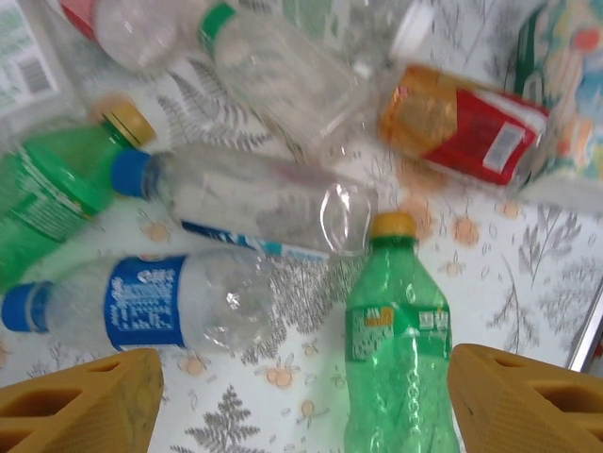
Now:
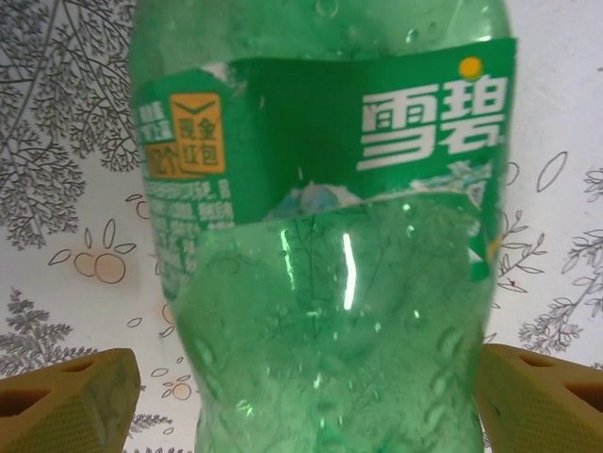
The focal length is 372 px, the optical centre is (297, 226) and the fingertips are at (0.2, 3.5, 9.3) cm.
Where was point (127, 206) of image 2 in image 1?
[301, 348]
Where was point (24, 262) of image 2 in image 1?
[243, 372]
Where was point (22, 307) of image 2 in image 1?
[230, 396]
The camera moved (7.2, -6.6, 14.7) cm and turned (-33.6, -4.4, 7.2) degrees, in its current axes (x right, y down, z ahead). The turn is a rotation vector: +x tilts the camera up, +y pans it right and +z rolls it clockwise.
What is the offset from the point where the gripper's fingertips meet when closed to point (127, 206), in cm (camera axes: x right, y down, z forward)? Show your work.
Same point in image 1: (301, 348)
Lens distortion: small
With the camera's turn undone = (301, 348) rotated by (33.6, 4.4, -7.2) degrees = (331, 120)
Disparity in x = 331 - 127 = 204 px
Pixels from centre = 331 - 297 = 34 px
Depth = (focal length · move right - pixels from centre · move ahead) / disparity = (372 · 7.2 - 34 · 14.7) / 204 = (2678.4 - 499.8) / 204 = 2178.6 / 204 = 10.7 cm
Right of the camera = (x - centre x) · depth / focal length = (127 - 297) · 10.7 / 372 = -4.9 cm
Down from the camera = (y - centre y) · depth / focal length = (206 - 226) · 10.7 / 372 = -0.6 cm
Offset = (right, down, depth) - fingertips = (-4.9, -0.6, 10.7) - (0.2, 3.5, 9.3) = (-5.1, -4.1, 1.4) cm
Between the fingers? no
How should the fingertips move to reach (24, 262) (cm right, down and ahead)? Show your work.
Same point in image 1: (243, 372)
Lens distortion: small
With the camera's turn undone = (243, 372) rotated by (33.6, 4.4, -7.2) degrees = (279, 150)
Disparity in x = 279 - 24 = 255 px
Pixels from centre = 279 - 297 = -18 px
Depth = (focal length · move right - pixels from centre · move ahead) / disparity = (372 · 7.2 - (-18) · 14.7) / 255 = (2678.4 - (-264.6)) / 255 = 2943 / 255 = 11.5 cm
Right of the camera = (x - centre x) · depth / focal length = (24 - 297) · 11.5 / 372 = -8.4 cm
Down from the camera = (y - centre y) · depth / focal length = (262 - 226) · 11.5 / 372 = 1.1 cm
Offset = (right, down, depth) - fingertips = (-8.4, 1.1, 11.5) - (0.2, 3.5, 9.3) = (-8.6, -2.4, 2.2) cm
Between the fingers? no
